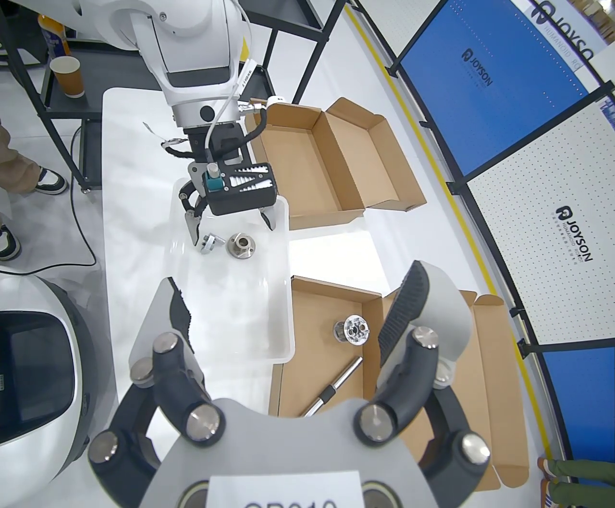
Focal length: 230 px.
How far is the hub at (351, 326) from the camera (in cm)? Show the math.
Actual span ≈ 5.3 cm
Endpoints: (348, 342), (355, 315)
Apparent span = sqrt((355 - 348)^2 + (342 - 315)^2) = 28 px
Depth = focal length * actual span / apparent span = 230 * 5.3 / 28 = 43.5 cm
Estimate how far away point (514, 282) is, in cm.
165.0
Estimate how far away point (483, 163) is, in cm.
173.9
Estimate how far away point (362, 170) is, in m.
0.655
